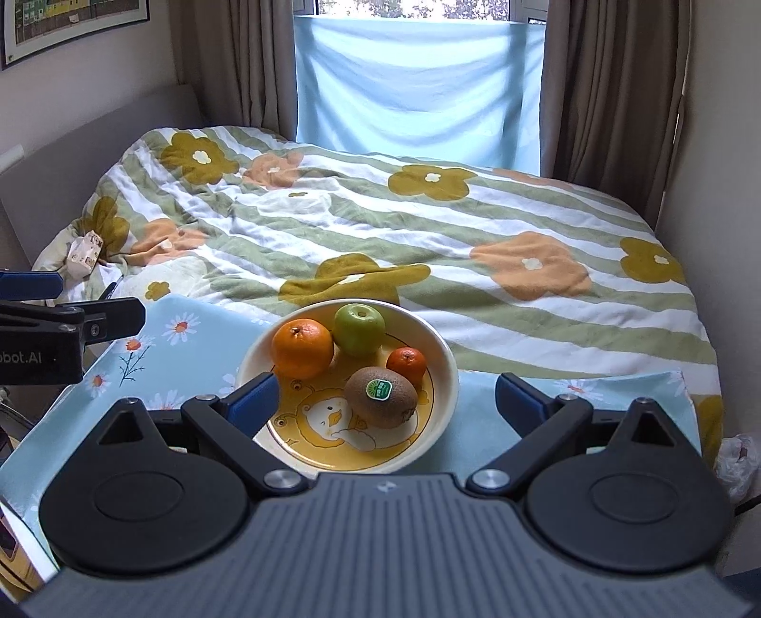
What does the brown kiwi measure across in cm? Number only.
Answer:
6.1
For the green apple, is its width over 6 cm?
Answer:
No.
